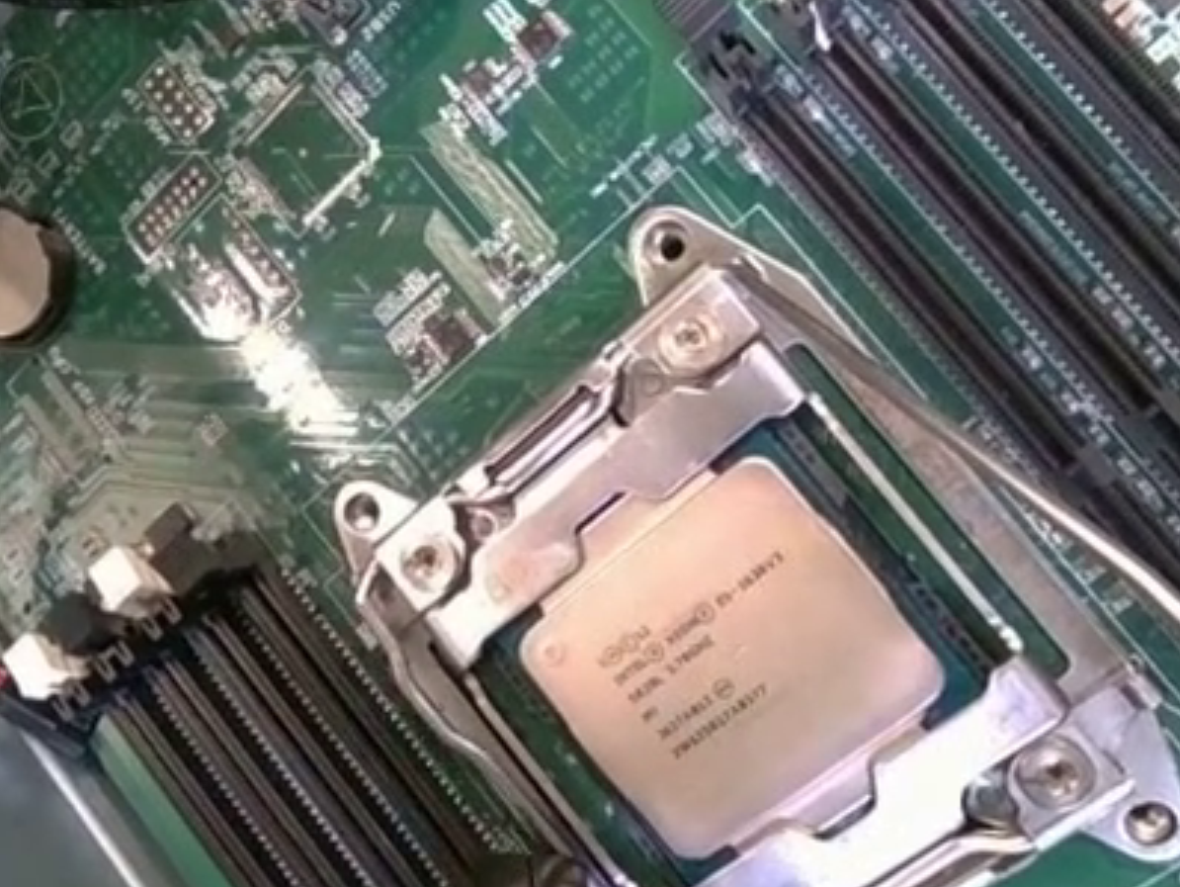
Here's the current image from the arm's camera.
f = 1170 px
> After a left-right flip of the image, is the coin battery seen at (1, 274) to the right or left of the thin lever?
Right.
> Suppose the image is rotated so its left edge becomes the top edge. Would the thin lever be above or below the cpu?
Below.
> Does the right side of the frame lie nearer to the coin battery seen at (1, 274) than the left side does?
No.
